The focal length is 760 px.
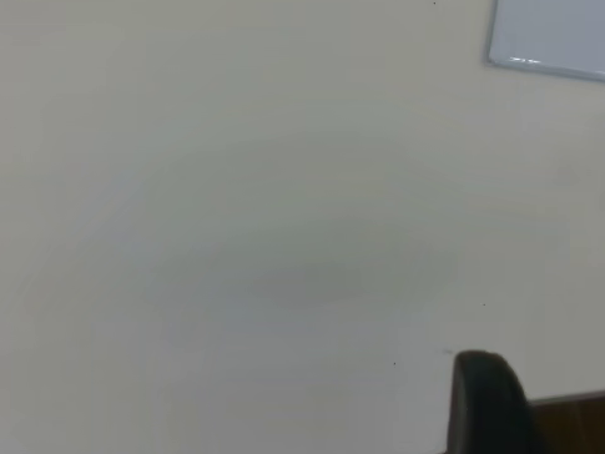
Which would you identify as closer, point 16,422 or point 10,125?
point 16,422

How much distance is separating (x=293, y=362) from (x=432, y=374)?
34.6 centimetres

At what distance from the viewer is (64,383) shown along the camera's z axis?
454 millimetres

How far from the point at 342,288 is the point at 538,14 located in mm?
257

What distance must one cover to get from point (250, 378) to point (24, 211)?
0.189 metres

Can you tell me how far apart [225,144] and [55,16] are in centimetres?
17.1

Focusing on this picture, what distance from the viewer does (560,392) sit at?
441mm

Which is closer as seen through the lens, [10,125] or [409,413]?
[409,413]

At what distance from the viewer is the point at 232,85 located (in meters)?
0.542

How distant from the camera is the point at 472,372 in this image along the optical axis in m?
0.113

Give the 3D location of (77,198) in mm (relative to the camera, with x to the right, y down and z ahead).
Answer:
(-148, -19, 508)

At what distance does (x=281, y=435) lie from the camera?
17.16 inches

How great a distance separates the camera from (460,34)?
0.554 meters

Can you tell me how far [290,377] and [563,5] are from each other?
338 millimetres

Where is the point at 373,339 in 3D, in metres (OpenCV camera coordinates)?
(0.043, 0.068, 0.459)

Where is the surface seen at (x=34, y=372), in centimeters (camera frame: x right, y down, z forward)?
(-15.9, 8.6, 45.8)

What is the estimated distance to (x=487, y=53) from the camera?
54.6cm

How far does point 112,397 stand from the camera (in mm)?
449

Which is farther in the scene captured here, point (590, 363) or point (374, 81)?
point (374, 81)

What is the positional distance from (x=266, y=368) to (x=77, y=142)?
207 mm

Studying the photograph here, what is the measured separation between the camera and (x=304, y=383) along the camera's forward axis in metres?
0.449
